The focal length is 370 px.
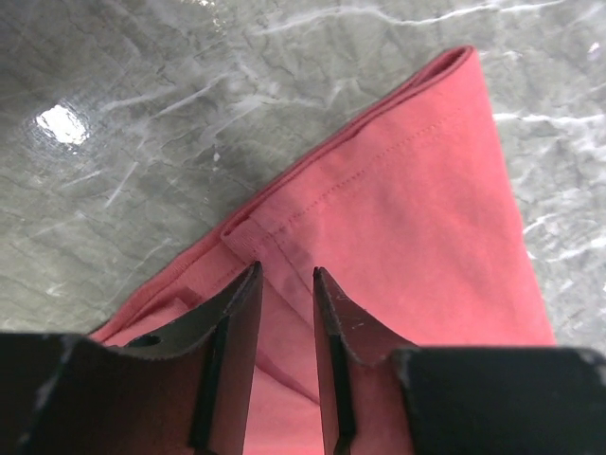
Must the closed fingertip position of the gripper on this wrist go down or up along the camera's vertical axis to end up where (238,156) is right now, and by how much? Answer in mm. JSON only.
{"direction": "up", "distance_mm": 45}

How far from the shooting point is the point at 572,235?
226 millimetres

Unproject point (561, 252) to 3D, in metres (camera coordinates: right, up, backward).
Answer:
(0.163, -0.014, -0.229)

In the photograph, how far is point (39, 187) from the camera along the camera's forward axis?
0.401ft

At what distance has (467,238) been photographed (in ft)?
0.63

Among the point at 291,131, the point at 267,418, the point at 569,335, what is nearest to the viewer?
the point at 291,131

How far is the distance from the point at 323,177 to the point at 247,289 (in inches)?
2.34

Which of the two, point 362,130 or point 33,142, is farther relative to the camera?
point 362,130

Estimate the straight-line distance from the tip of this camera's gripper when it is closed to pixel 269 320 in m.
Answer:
0.04

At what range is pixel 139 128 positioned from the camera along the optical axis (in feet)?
0.41

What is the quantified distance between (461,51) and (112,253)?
157 mm

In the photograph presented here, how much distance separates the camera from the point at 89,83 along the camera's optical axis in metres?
0.11

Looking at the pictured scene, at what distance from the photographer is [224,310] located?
0.312 ft

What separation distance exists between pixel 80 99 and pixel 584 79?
0.708 ft

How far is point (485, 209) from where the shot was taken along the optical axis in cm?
18.4

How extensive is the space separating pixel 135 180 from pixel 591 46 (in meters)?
0.21

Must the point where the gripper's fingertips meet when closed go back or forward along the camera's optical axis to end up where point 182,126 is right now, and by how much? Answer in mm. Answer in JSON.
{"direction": "back", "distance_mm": 21}

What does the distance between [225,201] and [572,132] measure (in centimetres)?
17.8

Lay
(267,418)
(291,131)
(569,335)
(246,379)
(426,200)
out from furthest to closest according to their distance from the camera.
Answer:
(569,335)
(267,418)
(426,200)
(291,131)
(246,379)

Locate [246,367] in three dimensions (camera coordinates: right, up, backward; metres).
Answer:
(-0.016, -0.041, -0.110)

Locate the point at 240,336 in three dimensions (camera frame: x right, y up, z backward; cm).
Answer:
(-1.6, -2.8, -9.7)

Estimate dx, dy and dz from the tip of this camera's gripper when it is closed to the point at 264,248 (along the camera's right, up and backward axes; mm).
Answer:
(-9, 10, -6)

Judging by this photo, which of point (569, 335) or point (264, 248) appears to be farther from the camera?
point (569, 335)

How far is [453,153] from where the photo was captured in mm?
162

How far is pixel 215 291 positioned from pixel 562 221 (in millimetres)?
203

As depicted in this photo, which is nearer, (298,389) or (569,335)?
(298,389)

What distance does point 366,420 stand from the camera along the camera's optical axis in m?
0.05
